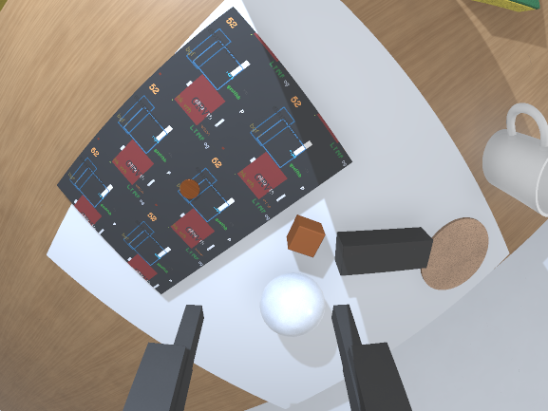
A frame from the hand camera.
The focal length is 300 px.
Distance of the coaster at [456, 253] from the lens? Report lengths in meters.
0.312

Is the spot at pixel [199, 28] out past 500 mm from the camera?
no

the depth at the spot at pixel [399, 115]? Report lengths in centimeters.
25.6

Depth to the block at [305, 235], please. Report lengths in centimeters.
27.1

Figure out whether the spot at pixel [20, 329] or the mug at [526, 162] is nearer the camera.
mug at [526, 162]

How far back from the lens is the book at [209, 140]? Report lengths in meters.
0.250

